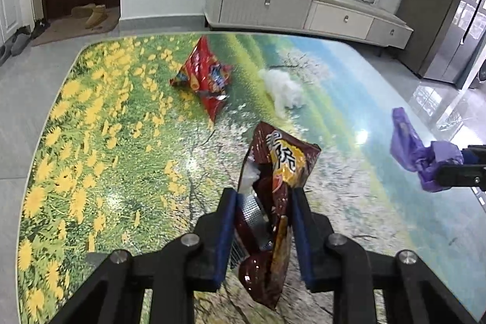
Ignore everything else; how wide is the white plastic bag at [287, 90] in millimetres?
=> 39 millimetres.
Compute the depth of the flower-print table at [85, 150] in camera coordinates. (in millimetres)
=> 196 millimetres.
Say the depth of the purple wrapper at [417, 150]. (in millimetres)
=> 185 millimetres.
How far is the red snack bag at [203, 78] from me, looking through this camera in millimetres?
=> 252 millimetres.
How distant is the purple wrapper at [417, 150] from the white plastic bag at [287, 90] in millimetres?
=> 169 millimetres.
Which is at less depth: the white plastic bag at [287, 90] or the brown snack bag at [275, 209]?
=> The brown snack bag.
